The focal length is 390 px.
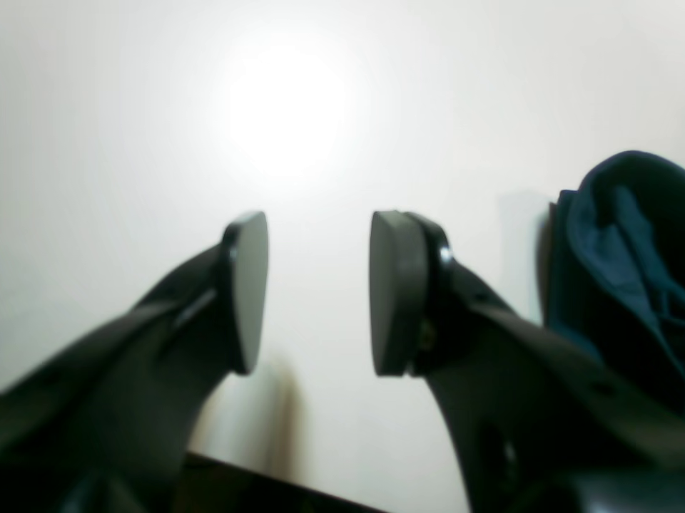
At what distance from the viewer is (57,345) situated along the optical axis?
0.525 ft

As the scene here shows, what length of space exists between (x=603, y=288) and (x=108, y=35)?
28.5cm

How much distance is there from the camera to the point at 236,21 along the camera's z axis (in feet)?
0.683

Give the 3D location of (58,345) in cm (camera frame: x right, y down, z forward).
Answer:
(-12.2, 3.9, 16.0)

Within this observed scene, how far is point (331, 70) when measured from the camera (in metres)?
0.218

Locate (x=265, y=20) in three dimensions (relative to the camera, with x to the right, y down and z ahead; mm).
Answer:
(-43, -131, 213)

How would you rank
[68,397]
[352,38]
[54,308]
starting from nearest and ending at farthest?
[68,397] < [54,308] < [352,38]

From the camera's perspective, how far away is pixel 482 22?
252 millimetres

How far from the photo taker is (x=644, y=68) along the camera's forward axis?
28.3 cm

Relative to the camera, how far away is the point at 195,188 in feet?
0.615

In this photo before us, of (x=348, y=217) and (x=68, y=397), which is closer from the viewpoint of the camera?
(x=68, y=397)

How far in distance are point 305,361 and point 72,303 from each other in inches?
4.25

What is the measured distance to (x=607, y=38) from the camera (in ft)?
0.914

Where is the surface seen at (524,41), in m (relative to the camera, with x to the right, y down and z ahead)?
(0.118, -0.140, 0.258)

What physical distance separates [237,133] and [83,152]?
0.239ft

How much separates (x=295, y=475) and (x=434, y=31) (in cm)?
25.9

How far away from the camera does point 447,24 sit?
9.64 inches

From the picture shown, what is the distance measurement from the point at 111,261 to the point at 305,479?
0.134 meters

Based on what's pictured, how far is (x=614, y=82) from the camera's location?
272mm

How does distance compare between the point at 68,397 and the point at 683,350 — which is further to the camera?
the point at 683,350

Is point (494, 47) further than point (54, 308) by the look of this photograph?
Yes

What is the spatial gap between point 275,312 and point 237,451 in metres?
0.064

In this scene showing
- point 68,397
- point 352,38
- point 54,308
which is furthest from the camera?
point 352,38
